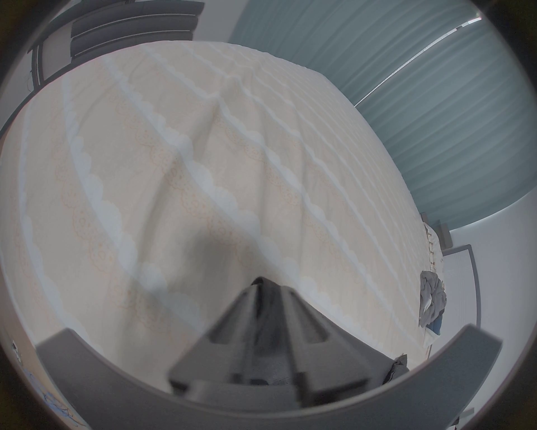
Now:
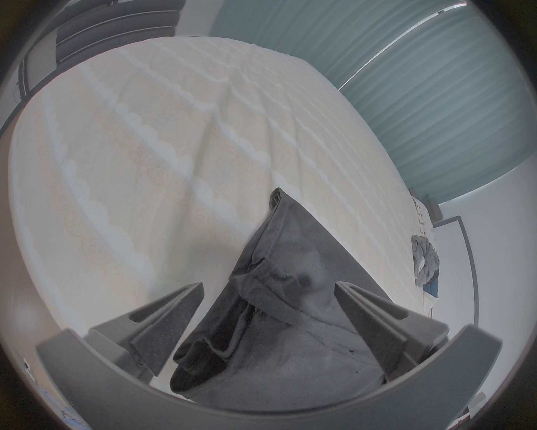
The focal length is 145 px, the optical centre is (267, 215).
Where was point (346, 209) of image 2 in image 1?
[356, 269]
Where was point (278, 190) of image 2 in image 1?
[263, 271]
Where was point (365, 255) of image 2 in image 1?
[368, 321]
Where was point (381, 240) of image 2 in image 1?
[390, 293]
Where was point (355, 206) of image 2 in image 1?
[367, 261]
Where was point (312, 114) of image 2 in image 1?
[326, 139]
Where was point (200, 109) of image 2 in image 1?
[168, 141]
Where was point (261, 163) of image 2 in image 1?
[245, 227]
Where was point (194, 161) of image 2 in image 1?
[144, 234]
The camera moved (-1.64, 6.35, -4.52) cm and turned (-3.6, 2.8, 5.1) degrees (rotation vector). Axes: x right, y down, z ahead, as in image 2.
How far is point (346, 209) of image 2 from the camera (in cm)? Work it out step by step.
Same point in image 1: (356, 269)
Lens distortion: too large to triangulate
Depth ≈ 23.0 cm
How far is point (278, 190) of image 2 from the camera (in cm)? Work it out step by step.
Same point in image 1: (263, 271)
Lens distortion: small
Without the rotation = (263, 271) rotated by (3.6, -2.8, -5.1) degrees = (261, 261)
Disparity in y = 261 − 190 = 71 px
Pixels from centre = 261 − 215 = 46 px
Depth = (focal length × move down − pixels from centre × move ahead) / disparity = (145 × 6.35 − 46 × (-4.52)) / 71 = (920.75 − (-207.92)) / 71 = 1128.67 / 71 = 15.9 cm
